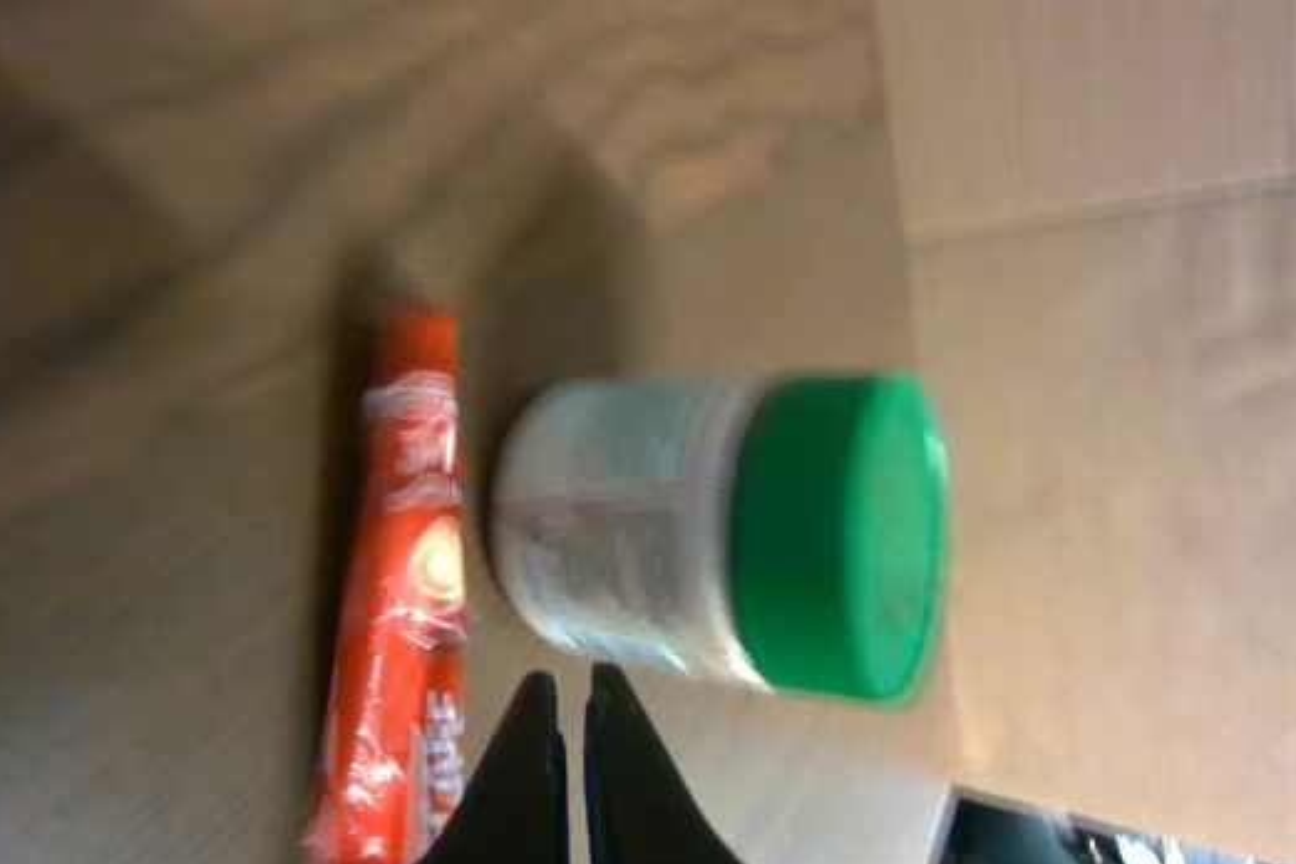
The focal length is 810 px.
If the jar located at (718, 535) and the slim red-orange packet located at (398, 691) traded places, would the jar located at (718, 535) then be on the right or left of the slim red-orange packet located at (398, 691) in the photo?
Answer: left
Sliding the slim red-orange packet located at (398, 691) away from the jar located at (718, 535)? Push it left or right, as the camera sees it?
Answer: left
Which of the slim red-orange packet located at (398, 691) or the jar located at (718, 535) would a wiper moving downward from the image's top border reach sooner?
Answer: the jar
